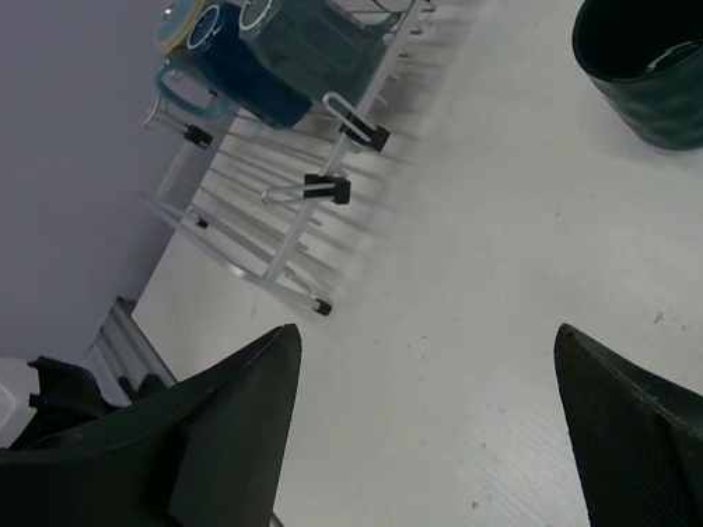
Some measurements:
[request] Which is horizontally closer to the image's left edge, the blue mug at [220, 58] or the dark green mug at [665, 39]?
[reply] the blue mug
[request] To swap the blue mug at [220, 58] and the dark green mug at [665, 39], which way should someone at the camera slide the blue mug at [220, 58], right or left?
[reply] right
